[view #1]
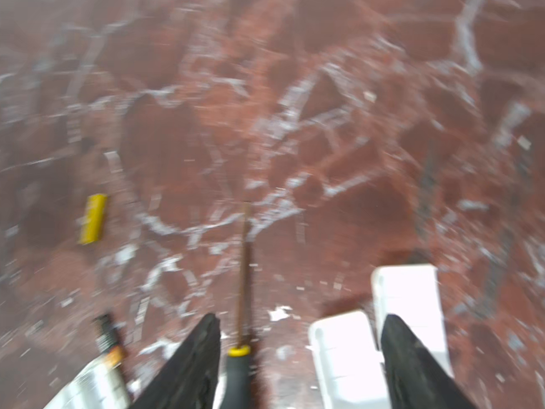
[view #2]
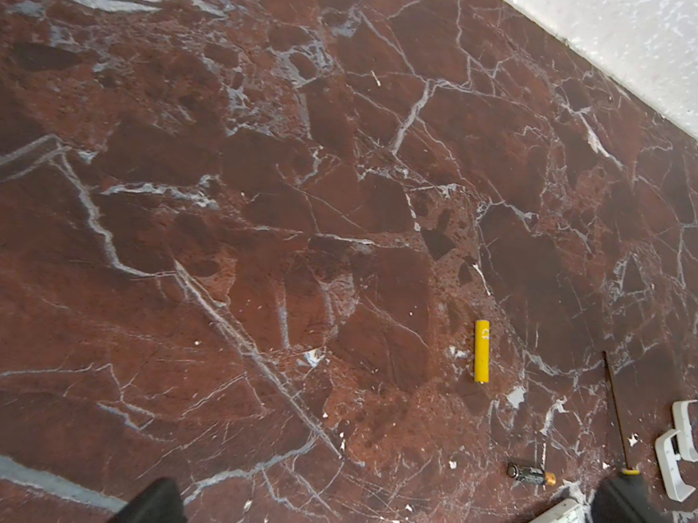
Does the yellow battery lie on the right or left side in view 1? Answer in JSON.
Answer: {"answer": "left"}
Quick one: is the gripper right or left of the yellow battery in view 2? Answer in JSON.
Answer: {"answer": "left"}
